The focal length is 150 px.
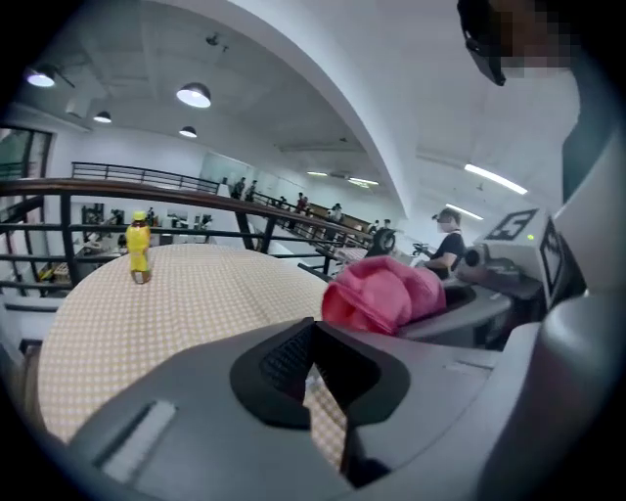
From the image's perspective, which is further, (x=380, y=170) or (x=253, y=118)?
(x=253, y=118)

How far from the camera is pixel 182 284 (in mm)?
402

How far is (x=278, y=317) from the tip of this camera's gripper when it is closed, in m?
0.374

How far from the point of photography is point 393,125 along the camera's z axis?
6.924 ft

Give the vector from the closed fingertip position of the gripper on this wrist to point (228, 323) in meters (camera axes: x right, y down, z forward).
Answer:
(-0.235, 0.154, 0.232)

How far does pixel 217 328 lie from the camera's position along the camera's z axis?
0.315m

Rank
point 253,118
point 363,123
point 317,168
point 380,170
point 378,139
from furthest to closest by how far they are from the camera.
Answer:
1. point 317,168
2. point 253,118
3. point 380,170
4. point 378,139
5. point 363,123

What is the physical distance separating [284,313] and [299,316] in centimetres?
5.3

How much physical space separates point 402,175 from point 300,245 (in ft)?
11.649

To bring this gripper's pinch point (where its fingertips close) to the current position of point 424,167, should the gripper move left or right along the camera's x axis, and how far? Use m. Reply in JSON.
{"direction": "right", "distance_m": 3.865}

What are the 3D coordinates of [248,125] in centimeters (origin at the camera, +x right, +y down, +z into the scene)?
(-278.5, -536.5, 510.6)

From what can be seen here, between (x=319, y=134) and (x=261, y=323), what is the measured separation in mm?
6240

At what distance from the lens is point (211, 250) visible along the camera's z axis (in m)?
0.677

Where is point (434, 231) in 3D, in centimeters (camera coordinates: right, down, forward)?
(529.6, -67.8, 526.6)

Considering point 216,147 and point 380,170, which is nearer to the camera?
point 380,170

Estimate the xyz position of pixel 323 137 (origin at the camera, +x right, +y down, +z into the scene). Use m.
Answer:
(0.428, -4.205, 4.869)

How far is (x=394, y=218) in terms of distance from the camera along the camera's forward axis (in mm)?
6291

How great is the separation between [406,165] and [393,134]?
1.582m

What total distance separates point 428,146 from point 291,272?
198.51 inches

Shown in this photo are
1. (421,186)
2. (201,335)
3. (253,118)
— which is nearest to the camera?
(201,335)

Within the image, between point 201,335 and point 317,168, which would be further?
point 317,168

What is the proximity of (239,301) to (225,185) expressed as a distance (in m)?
7.299

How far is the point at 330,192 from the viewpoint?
724.5 cm

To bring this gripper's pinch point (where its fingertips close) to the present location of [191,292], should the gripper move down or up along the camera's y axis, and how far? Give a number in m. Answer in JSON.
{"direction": "down", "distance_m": 0.093}

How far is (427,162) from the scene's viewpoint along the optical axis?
142.34 inches

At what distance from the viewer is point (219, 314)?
35.7cm

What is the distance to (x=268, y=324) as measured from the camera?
389 mm
